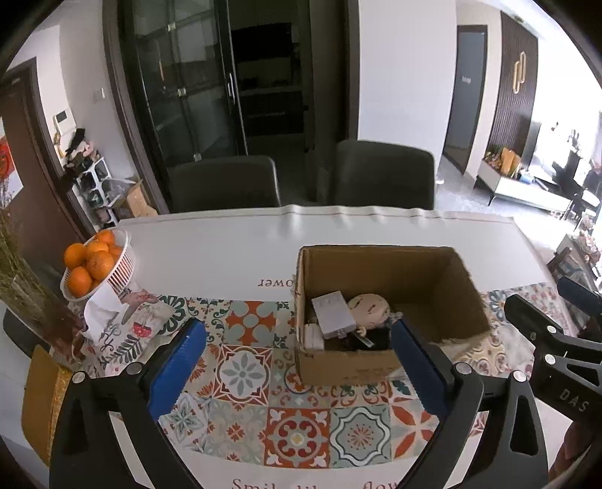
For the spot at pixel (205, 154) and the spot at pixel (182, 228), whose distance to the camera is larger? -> The spot at pixel (205, 154) is more distant.
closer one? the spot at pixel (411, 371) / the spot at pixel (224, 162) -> Pretty sure it's the spot at pixel (411, 371).
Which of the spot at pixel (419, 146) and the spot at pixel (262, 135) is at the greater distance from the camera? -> The spot at pixel (262, 135), by depth.
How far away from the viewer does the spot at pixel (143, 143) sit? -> 1.3 metres or so.
